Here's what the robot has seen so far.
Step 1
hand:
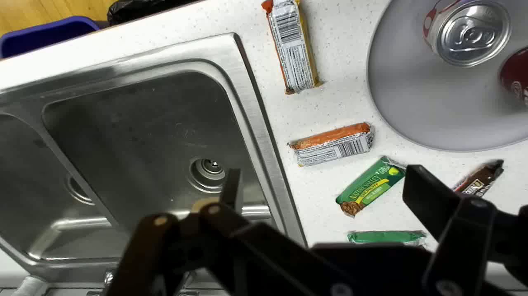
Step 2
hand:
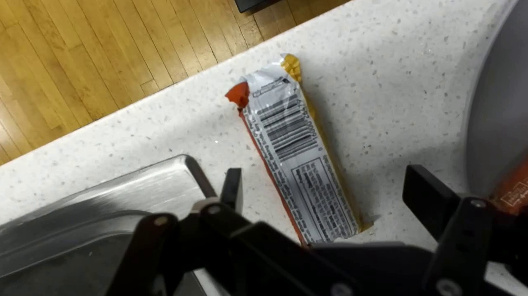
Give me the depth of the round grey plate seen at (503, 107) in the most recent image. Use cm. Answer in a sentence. It's 17.0 cm away.
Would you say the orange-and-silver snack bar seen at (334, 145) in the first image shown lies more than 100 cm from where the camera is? no
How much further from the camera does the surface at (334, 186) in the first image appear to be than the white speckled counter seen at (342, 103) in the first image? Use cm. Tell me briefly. Estimated 8.1 cm.
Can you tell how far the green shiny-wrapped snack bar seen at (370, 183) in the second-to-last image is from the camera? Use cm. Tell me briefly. About 46.9 cm.
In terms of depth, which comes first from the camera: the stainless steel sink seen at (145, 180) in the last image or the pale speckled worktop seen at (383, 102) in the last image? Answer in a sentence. Pretty sure it's the pale speckled worktop.
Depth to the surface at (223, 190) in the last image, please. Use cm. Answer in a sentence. I'd estimate 13.3 cm.
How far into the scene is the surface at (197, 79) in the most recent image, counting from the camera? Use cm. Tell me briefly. Depth: 19.3 cm.
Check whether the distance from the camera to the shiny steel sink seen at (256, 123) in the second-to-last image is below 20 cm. no
